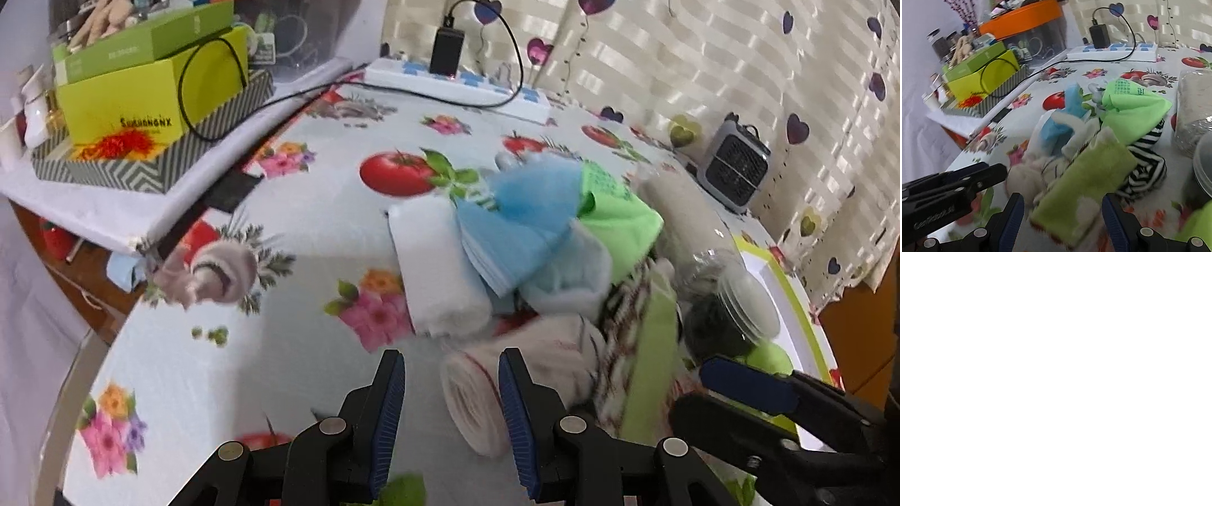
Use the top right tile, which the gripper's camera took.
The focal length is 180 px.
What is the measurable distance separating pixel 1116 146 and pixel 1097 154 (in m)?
0.020

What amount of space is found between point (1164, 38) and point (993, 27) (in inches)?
21.36

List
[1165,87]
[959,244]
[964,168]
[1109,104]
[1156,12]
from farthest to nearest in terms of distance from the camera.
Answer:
[1156,12] → [1165,87] → [1109,104] → [964,168] → [959,244]

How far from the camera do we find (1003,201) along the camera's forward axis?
0.700 ft

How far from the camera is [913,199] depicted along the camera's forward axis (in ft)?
0.317

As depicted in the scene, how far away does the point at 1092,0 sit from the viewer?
1.492 feet

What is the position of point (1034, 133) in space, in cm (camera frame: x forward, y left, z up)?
(27.7, 3.5, -1.1)

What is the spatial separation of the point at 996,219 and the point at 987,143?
0.274 m

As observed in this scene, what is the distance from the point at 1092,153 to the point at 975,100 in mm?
479

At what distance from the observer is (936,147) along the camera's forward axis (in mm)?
929

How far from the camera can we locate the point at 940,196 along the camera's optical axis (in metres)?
0.101

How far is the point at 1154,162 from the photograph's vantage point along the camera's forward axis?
0.505ft

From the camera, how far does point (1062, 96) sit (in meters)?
0.363

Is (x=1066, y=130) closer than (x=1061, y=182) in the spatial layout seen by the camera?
No

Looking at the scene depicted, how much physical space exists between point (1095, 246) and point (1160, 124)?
0.501 feet

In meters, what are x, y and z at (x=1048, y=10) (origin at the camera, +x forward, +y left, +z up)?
(0.500, 0.030, 0.379)

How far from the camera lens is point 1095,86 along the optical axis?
0.924ft

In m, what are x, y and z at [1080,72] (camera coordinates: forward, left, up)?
(0.426, -0.057, 0.131)

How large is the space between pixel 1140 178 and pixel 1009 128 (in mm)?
261

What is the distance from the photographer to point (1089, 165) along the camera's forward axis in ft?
0.460

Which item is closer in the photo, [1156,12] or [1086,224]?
[1086,224]

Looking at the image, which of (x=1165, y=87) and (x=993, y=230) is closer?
(x=993, y=230)

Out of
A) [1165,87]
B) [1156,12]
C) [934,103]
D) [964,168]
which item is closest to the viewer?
[964,168]
